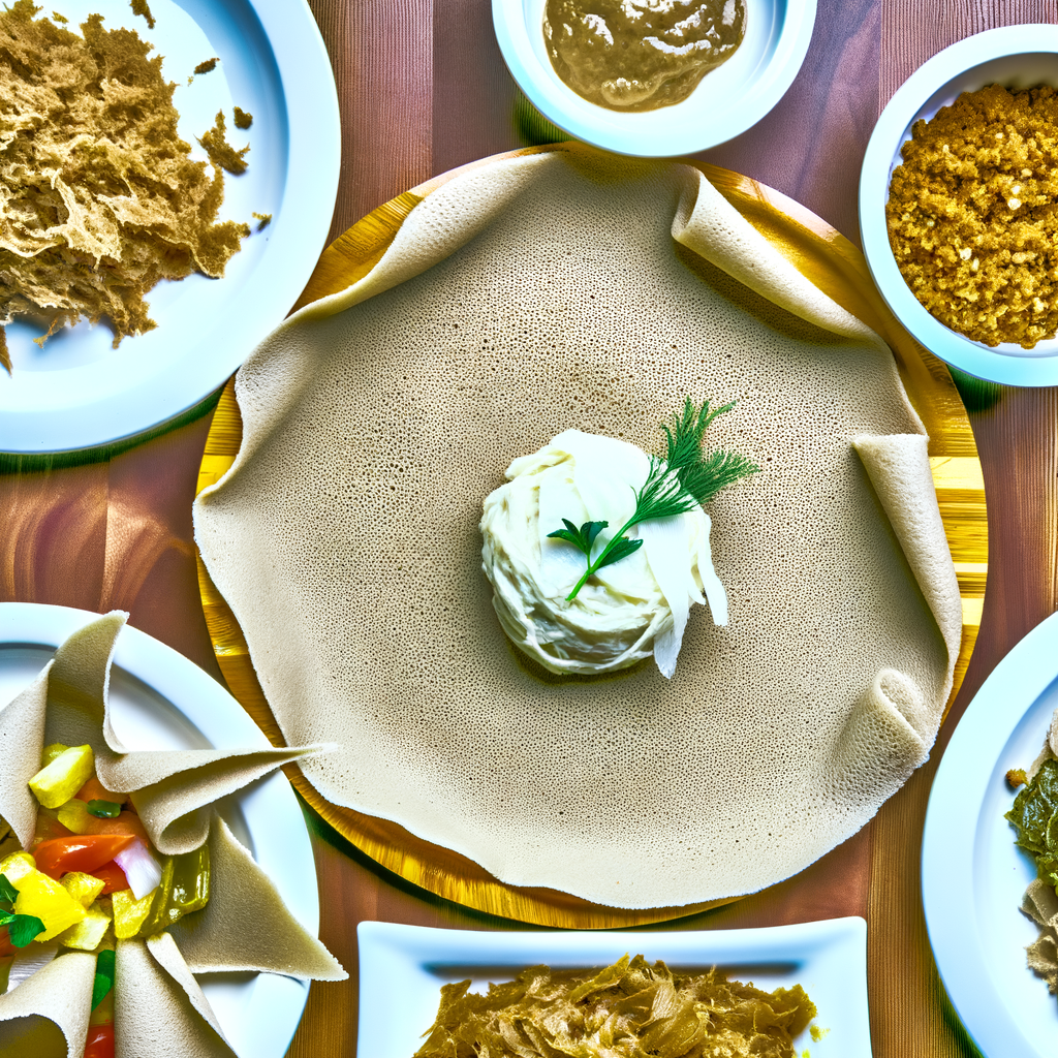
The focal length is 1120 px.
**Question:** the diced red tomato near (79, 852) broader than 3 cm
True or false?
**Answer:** False

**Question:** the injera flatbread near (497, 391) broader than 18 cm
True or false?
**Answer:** True

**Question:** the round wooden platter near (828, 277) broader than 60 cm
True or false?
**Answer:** False

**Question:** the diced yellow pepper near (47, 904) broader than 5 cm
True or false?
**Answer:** False

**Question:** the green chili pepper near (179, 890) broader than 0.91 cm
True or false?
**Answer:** True

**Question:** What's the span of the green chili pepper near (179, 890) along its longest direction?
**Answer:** 0.05 m

